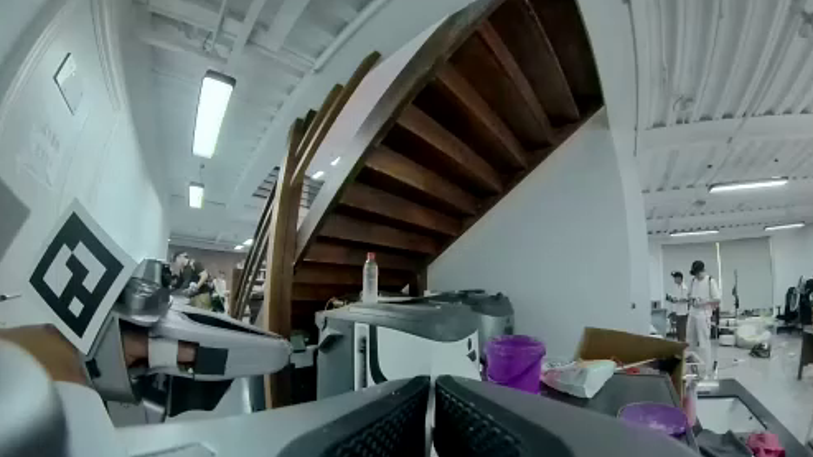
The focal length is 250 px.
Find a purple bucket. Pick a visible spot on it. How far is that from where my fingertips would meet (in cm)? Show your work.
Where the fingertips would meet: at (422, 372), depth ≈ 10.7 cm
Purple bucket: at (516, 360), depth ≈ 57.4 cm
Ahead = object depth - fingertip depth = 57.4 - 10.7 = 46.7 cm
Right of the fingertips ≈ 20.2 cm
Down from the fingertips ≈ 20.7 cm
Total distance = √(ahead² + right² + down²) = √(46.7² + 20.2² + 20.7²) = 54.9 cm
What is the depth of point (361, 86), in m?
1.22
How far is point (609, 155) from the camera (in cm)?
155.2
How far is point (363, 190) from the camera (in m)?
1.45
